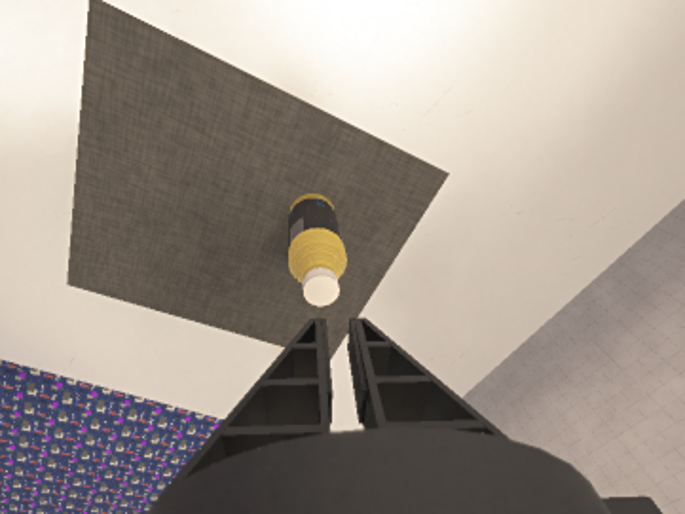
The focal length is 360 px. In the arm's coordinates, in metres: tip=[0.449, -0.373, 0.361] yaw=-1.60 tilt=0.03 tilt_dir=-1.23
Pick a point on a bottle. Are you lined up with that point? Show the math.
Bottle: pixel (315, 249)
Spot straight below the gripper: (305, 136)
Offset right in the picture ≈ 0.004 m
Offset up in the picture ≈ -0.067 m
Picture right, in the arm's axes = (cos(yaw), sin(yaw)) = (cos(-1.60), sin(-1.60)) = (-0.029, -1.000)
Picture up, in the arm's axes = (-sin(yaw), cos(yaw)) = (1.000, -0.029)
Move = offset right × picture right + offset up × picture up = 0.004 × (-0.029, -1.000) + (-0.067) × (1.000, -0.029) = (-0.067, -0.002) m
New position = tip + move = (0.449, -0.373) + (-0.067, -0.002) = (0.382, -0.375) m
Length of the move = √((-0.067)² + (-0.002)²) = 0.067 m
Lined up (within 0.02 m)? 0.067 ≥ 0.02, so no
